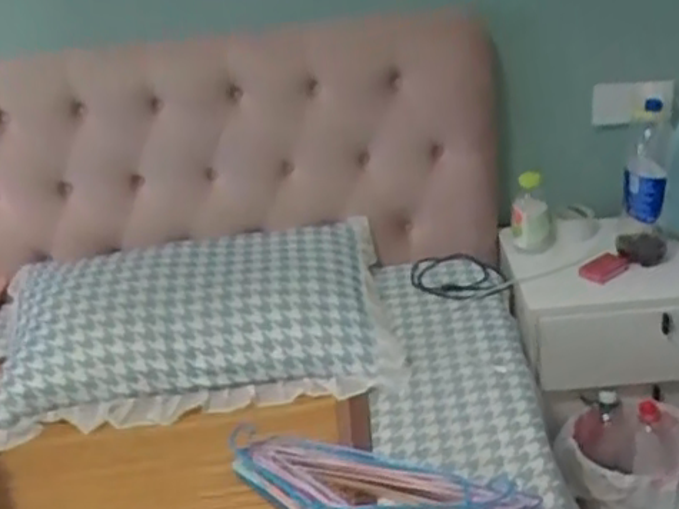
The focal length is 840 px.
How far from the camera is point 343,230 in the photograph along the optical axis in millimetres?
1833

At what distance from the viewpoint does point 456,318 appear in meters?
1.631

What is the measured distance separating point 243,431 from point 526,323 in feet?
1.947

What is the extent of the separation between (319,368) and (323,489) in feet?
0.996

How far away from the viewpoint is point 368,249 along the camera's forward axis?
185.1cm

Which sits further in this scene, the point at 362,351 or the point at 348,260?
the point at 348,260

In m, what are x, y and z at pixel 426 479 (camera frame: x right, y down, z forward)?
(0.123, 0.318, 1.186)

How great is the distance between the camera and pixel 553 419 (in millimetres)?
1671

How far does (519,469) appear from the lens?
1.247 m

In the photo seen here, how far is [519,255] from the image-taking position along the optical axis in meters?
1.698

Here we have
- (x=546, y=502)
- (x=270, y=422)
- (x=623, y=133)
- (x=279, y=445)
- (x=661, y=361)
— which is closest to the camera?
(x=546, y=502)

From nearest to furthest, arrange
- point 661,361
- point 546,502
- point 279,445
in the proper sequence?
point 546,502
point 279,445
point 661,361

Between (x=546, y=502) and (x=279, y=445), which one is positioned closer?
(x=546, y=502)

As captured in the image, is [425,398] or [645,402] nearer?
[425,398]

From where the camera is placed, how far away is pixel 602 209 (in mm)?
1888

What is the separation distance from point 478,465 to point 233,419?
1.481ft

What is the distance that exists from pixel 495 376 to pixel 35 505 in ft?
2.541

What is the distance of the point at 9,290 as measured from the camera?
195.4cm

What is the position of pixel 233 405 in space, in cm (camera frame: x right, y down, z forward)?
(-18.8, 26.9, 150.0)

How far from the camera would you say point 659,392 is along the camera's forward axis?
1.639 metres

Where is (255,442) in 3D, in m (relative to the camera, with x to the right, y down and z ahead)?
(-0.130, 0.290, 1.299)

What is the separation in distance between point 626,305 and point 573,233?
0.233m

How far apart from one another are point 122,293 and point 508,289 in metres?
0.769
